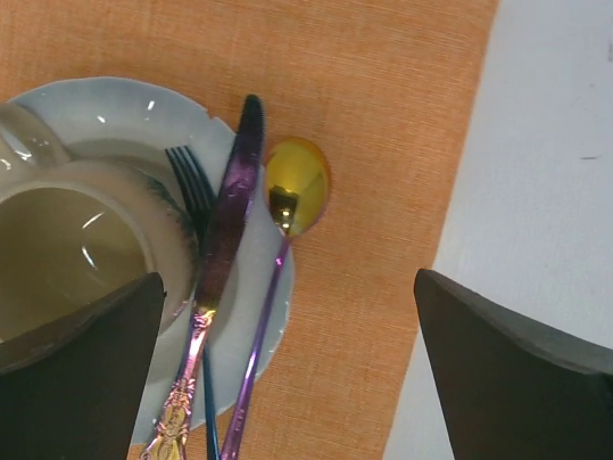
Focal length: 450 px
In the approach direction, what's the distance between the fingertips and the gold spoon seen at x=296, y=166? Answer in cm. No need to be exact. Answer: 10
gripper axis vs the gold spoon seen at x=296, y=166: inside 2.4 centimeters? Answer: no
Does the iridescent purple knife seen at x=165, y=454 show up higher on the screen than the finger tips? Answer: no
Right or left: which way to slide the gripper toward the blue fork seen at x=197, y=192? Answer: left
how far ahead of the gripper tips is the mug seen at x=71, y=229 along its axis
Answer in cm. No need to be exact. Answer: 7
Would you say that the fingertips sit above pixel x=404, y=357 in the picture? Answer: yes
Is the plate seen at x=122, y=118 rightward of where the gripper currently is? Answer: no
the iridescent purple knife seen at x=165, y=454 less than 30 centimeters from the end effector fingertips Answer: yes
